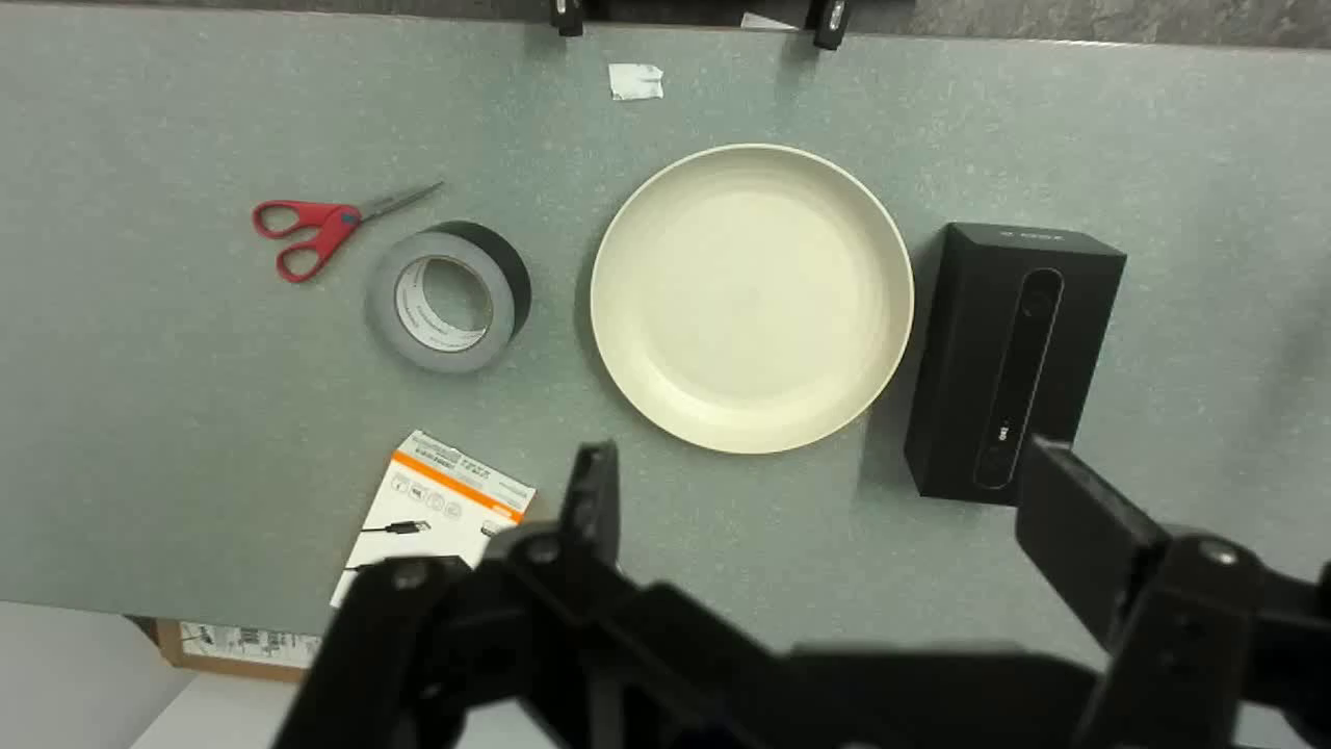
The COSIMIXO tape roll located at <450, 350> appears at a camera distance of 62.8 cm.
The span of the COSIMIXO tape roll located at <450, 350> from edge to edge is 11.5 cm.
